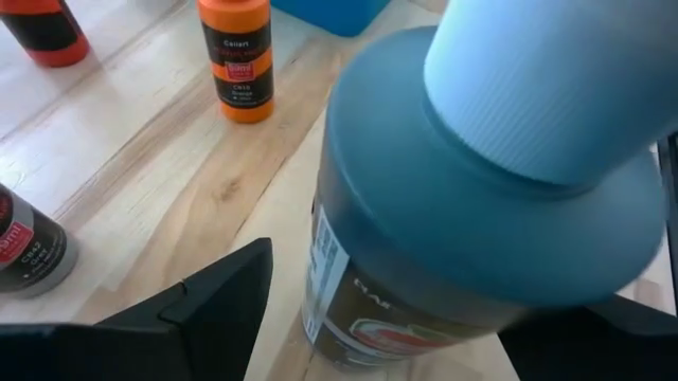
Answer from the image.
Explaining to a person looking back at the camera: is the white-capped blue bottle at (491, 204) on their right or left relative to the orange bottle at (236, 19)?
left
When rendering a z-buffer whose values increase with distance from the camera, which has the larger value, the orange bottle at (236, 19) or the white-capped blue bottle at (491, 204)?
the orange bottle
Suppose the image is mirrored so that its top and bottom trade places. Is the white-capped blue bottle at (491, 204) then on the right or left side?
right
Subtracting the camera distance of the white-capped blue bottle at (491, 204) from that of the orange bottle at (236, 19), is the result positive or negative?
positive
